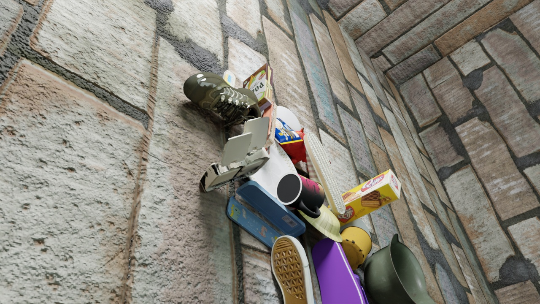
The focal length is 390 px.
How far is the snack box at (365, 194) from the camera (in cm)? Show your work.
Edge pixels: (336, 216), (401, 184)
Real size across the view ≈ 22.3 cm
Apparent size = √((401 − 336)² + (216 − 184)²) = 72 px
Depth = focal length × real size / apparent size = 390 × 22.3 / 72 = 120.8 cm
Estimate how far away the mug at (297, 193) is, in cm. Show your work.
Edge pixels: (278, 183), (322, 204)
Real size across the view ≈ 12.1 cm
Apparent size = √((322 − 278)² + (204 − 183)²) = 49 px
Depth = focal length × real size / apparent size = 390 × 12.1 / 49 = 96.3 cm
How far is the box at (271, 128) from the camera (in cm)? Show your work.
Edge pixels: (272, 103), (269, 153)
Real size across the view ≈ 13.7 cm
Apparent size = √((272 − 269)² + (153 − 103)²) = 50 px
Depth = focal length × real size / apparent size = 390 × 13.7 / 50 = 106.9 cm
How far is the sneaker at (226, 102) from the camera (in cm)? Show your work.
Edge pixels: (193, 74), (253, 118)
Real size across the view ≈ 18.6 cm
Apparent size = √((253 − 193)² + (118 − 74)²) = 74 px
Depth = focal length × real size / apparent size = 390 × 18.6 / 74 = 98.0 cm
